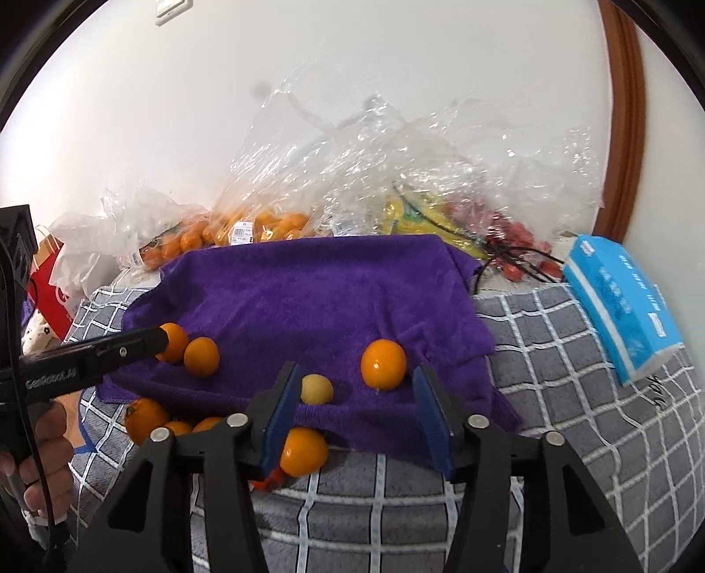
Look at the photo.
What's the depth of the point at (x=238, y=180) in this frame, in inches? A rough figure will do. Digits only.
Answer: 14
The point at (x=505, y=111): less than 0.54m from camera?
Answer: yes
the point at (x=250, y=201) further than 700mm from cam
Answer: no
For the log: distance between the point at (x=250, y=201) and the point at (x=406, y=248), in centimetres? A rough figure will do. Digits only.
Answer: 24
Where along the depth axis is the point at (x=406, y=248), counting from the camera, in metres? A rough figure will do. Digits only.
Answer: 0.29
